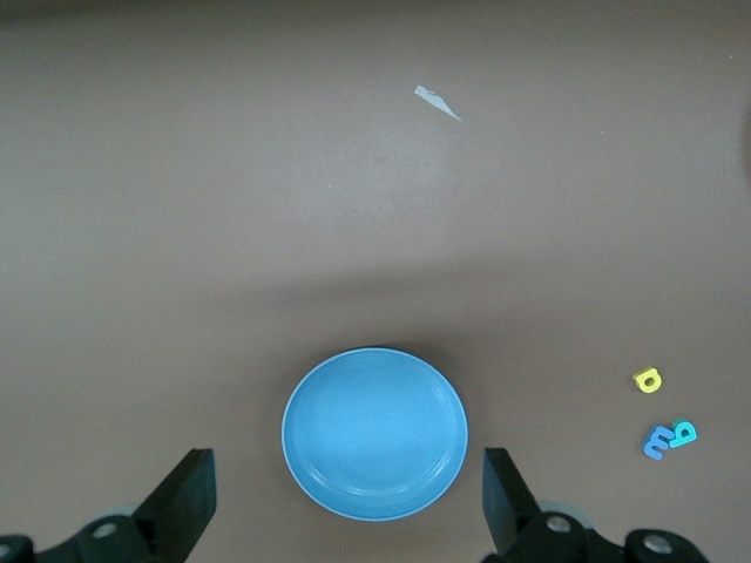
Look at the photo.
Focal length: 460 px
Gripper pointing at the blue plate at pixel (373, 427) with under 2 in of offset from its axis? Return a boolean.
False

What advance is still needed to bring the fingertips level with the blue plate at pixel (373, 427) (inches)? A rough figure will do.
About 13 in

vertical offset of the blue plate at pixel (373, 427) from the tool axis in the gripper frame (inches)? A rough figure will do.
Down by 5 in

